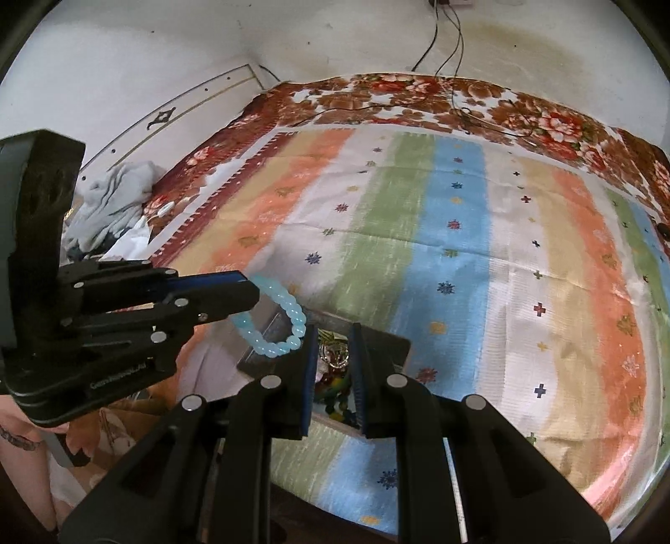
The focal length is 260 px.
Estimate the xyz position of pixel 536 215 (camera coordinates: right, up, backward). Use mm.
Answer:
(360, 99, -348)

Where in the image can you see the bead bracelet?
(274, 322)

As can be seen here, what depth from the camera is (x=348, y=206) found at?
43.8cm

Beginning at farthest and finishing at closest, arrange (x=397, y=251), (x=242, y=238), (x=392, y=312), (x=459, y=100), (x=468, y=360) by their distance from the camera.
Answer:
(x=459, y=100) → (x=242, y=238) → (x=397, y=251) → (x=392, y=312) → (x=468, y=360)

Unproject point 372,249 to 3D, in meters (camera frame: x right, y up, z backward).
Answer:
(0.054, 0.032, -0.371)

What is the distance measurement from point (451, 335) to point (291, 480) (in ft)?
0.783

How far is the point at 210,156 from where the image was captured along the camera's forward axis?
72.3cm

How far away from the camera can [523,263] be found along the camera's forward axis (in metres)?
0.303

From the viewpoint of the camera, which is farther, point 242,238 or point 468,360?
point 242,238

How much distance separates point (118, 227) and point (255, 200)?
41.8cm

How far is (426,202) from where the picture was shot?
41.4 centimetres

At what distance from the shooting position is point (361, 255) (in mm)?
368

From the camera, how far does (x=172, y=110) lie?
28.55 inches

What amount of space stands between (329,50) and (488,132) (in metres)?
0.793

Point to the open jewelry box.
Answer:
[377,347]

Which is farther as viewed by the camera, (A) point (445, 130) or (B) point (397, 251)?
(A) point (445, 130)

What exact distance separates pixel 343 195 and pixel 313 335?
0.389 metres

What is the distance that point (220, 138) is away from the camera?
80.2 cm

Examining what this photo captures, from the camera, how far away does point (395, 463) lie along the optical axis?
0.191 meters
